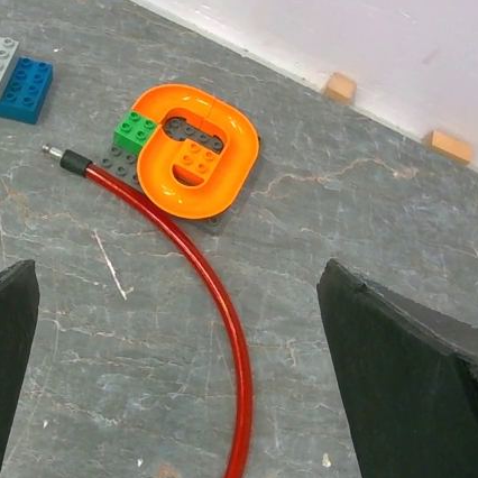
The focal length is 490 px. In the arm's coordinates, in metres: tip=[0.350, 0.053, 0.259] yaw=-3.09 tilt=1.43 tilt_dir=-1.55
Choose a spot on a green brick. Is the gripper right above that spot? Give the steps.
Green brick: at (135, 129)
Where the gripper would land: (110, 405)
Gap right in the image ≈ 0.002 m
Gap up in the image ≈ 0.237 m
Image right, in the arm's axes = (cos(yaw), sin(yaw)) = (cos(-3.09), sin(-3.09)) = (-0.999, -0.052)
Image up, in the arm's axes = (-sin(yaw), cos(yaw)) = (0.052, -0.999)
Move = gap right × image right + gap up × image up = 0.002 × (-0.999, -0.052) + 0.237 × (0.052, -0.999) = (0.010, -0.237) m
Goal = tip + move = (0.350, 0.053) + (0.010, -0.237) = (0.360, -0.184) m
Length of the move = √(0.010² + (-0.237)²) = 0.237 m
Lined up (within 0.02 m)? 0.237 ≥ 0.02, so no
